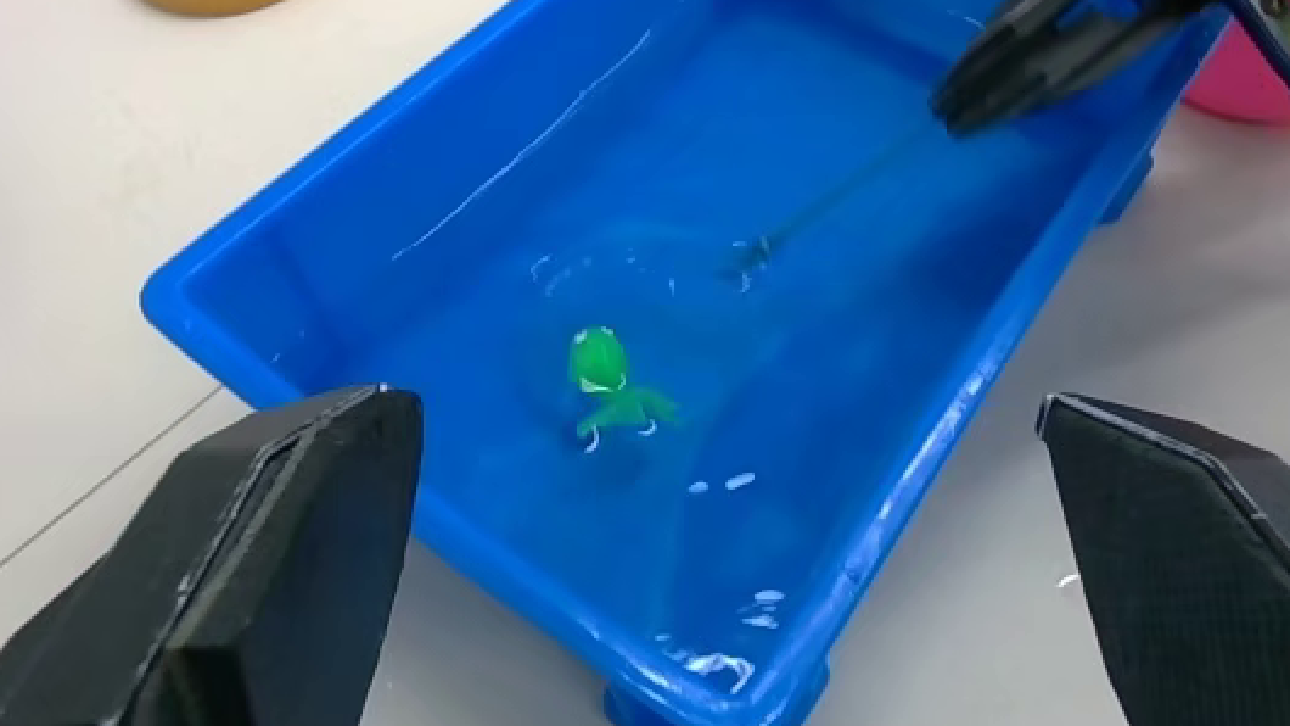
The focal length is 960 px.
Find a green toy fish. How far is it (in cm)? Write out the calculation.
Position in the image: (597, 361)
Opposite edges: (601, 327), (629, 428)
Size in the image = √((629 - 601)² + (428 - 327)²) = 105 px
Actual size ≈ 3.2 cm
Depth = focal length × actual size / size in the image = 960 × 3.2 / 105 = 29.3 cm
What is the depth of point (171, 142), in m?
0.393
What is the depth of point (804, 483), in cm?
26.9
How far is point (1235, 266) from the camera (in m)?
0.334
